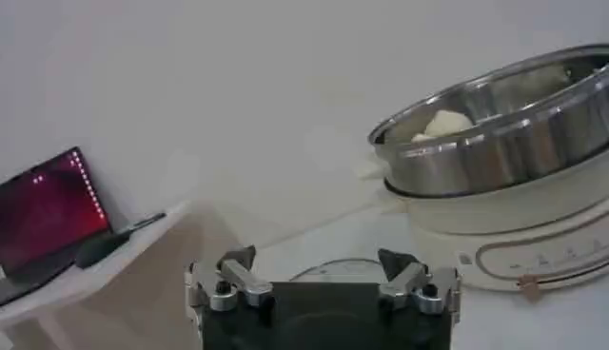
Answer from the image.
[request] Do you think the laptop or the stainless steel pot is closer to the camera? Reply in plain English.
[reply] The stainless steel pot.
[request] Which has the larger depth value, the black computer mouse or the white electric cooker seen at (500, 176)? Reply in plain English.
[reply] I think the black computer mouse.
